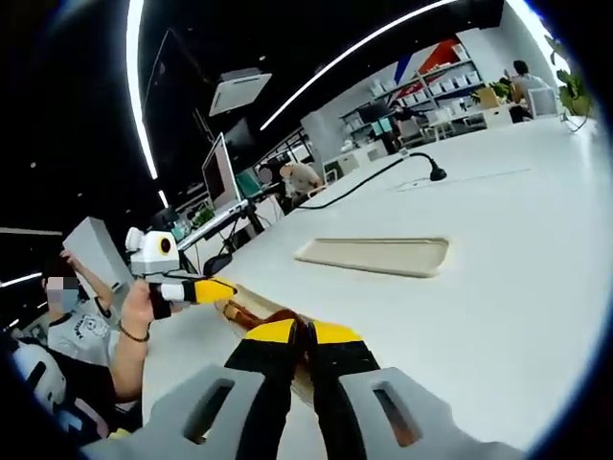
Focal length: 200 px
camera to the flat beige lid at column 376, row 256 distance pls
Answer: 0.224m
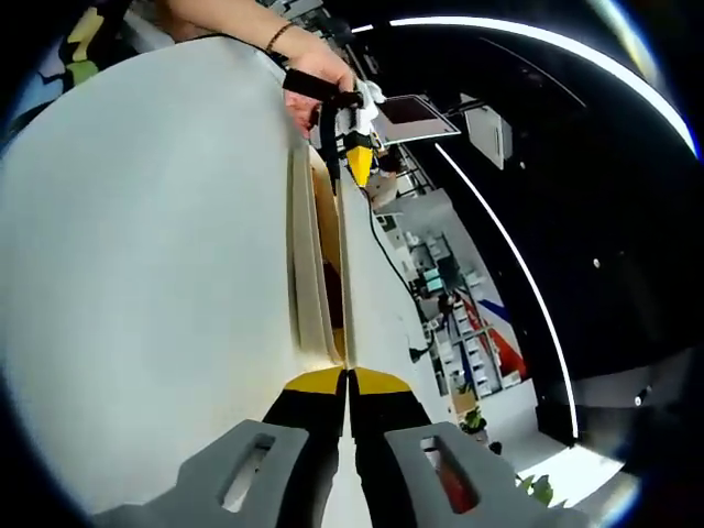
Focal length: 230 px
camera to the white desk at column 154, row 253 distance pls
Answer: 0.066m
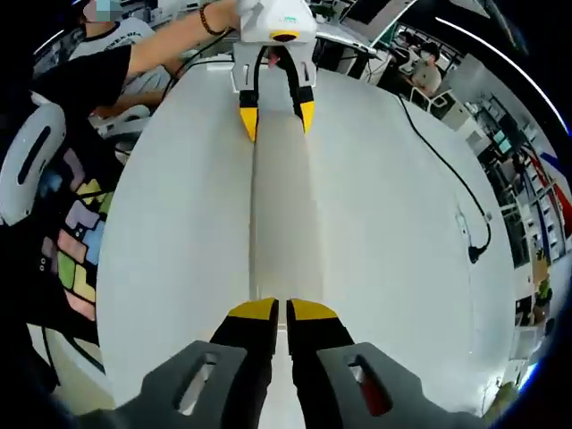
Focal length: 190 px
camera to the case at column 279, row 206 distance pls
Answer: 0.162m
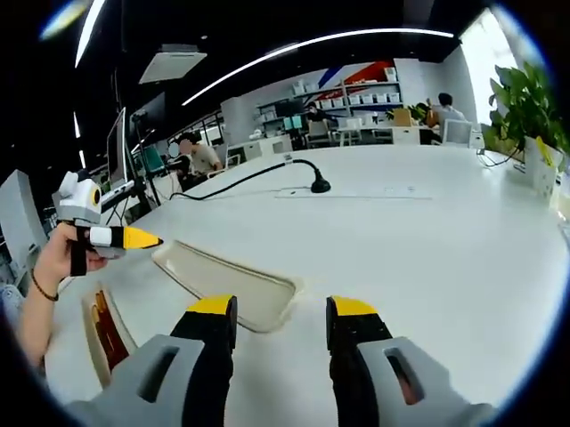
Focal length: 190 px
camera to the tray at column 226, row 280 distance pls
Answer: 0.178m
